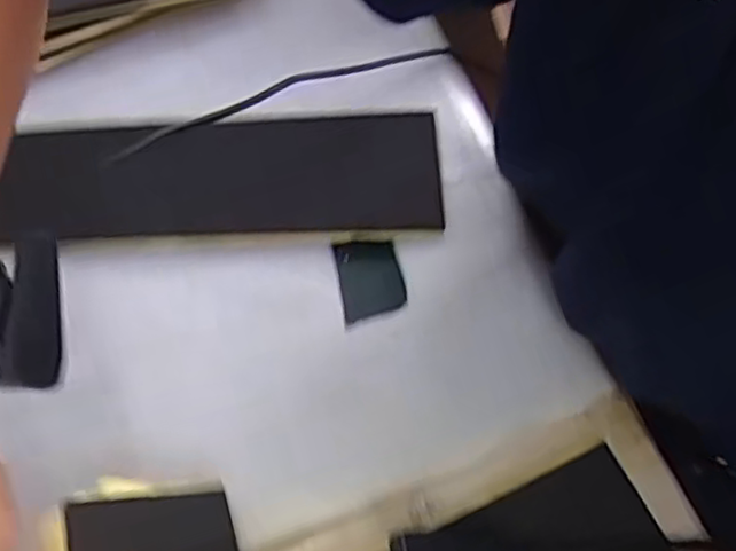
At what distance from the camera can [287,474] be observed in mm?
435

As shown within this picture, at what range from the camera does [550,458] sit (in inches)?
17.56

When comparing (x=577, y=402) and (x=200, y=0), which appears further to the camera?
(x=200, y=0)

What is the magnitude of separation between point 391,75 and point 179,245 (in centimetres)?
19.6

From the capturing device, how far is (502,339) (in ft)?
1.552

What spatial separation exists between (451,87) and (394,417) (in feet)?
0.783

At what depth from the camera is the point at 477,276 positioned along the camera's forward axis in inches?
19.24

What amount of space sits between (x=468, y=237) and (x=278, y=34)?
231 mm

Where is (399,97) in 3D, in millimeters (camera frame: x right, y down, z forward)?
(22, -124, 549)

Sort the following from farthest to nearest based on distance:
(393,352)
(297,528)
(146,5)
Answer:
(146,5)
(393,352)
(297,528)

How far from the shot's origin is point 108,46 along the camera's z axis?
57.6cm

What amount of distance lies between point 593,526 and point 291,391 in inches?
7.16

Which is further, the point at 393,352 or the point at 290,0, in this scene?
the point at 290,0

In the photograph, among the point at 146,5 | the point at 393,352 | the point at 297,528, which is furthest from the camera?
the point at 146,5

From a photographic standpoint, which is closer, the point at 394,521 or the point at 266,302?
the point at 394,521

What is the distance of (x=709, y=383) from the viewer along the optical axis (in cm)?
37.0

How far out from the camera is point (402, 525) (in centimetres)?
43.0

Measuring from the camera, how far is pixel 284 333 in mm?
469

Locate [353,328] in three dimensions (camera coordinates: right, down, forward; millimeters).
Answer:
(-9, 32, 476)

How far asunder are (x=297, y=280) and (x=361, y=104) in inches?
5.65

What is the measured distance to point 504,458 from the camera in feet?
1.463

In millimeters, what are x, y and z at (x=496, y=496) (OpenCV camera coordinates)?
(72, 123, 437)

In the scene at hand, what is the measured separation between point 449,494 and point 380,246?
0.524ft
